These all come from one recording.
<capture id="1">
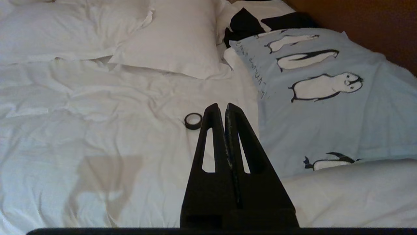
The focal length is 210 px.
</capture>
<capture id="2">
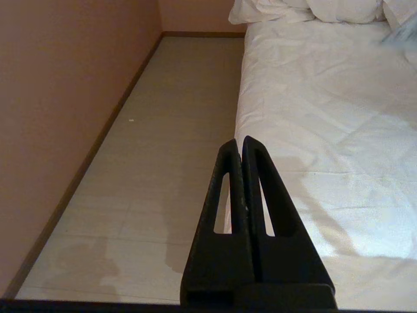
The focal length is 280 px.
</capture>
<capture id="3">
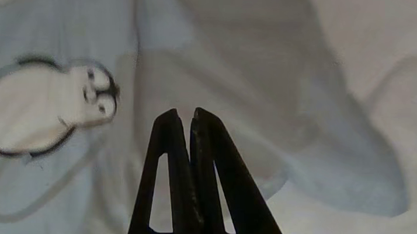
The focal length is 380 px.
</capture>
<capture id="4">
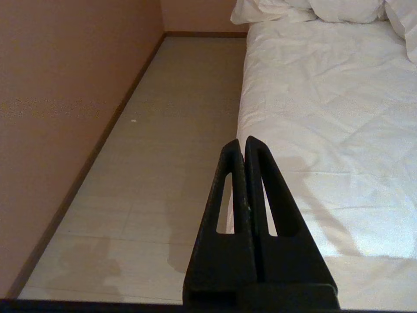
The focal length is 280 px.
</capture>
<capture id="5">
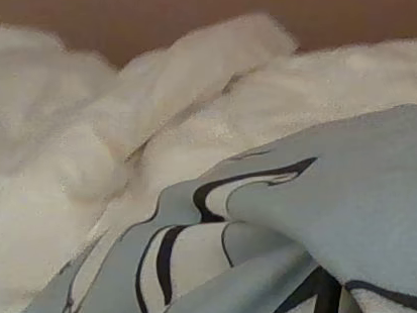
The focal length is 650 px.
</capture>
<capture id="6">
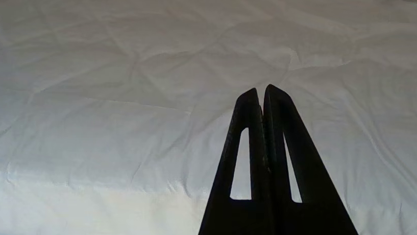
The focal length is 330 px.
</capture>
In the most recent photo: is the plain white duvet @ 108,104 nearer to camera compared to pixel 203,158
No

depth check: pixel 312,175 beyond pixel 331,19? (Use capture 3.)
No

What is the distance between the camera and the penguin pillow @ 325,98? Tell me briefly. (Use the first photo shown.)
About 36.9 centimetres.

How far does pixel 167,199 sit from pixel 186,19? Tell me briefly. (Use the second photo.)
I'd say 162.2 centimetres.

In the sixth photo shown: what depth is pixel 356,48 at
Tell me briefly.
67.5 centimetres or so.

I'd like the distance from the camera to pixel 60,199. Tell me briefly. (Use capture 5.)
Estimated at 100.5 centimetres.

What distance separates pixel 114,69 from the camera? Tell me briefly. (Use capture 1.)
Somewhere near 88.1 centimetres.

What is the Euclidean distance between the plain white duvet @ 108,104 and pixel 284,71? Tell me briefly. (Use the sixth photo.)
Just about 33.0 centimetres.

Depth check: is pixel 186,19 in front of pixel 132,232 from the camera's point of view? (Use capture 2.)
No

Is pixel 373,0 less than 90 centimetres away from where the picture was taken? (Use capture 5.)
No

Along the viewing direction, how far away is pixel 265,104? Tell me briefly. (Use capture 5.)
It's roughly 132.5 centimetres from the lens.

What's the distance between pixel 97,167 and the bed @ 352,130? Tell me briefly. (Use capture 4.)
Best guess: 109.6 centimetres.

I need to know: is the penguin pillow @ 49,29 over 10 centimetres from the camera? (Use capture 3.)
Yes

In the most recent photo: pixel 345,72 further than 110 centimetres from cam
No

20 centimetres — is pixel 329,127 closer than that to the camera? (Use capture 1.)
No

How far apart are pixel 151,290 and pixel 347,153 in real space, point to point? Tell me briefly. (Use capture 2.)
Best guess: 74.4 centimetres.

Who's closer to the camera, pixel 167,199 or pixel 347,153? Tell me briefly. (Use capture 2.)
Pixel 347,153 sits closer.

